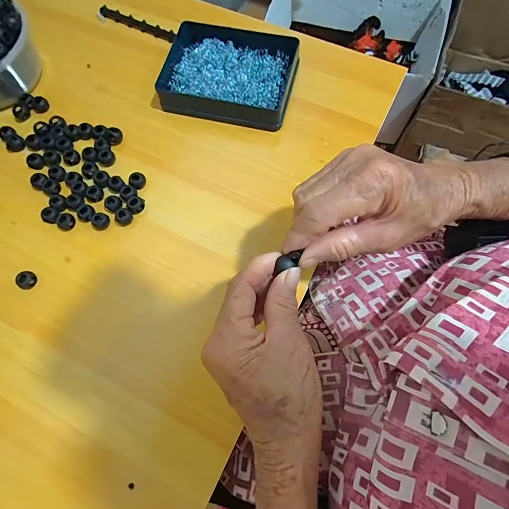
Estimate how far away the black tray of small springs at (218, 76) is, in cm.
38.7
